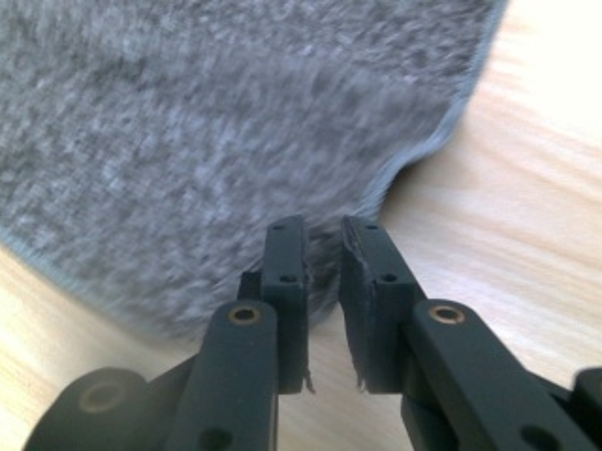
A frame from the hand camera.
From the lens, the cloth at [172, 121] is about 17 cm away.
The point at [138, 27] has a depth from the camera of 18 cm.
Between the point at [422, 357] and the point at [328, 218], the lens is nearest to the point at [422, 357].
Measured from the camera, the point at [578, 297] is 13 cm away.
